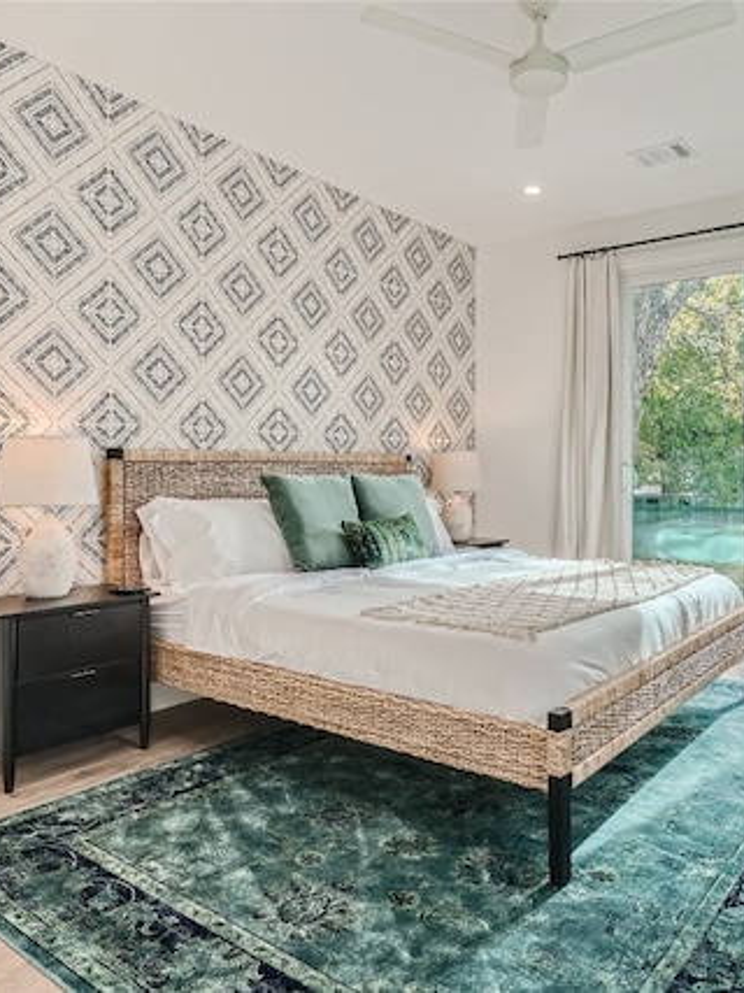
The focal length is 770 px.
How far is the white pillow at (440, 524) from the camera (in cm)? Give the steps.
Edges: (433, 492), (445, 554)
True size ~ 36.7 cm
Size in the image = sqrt((445 - 433)**2 + (554 - 492)**2) = 63 px
Depth = focal length * true size / size in the image = 770 * 36.7 / 63 = 448.6 cm
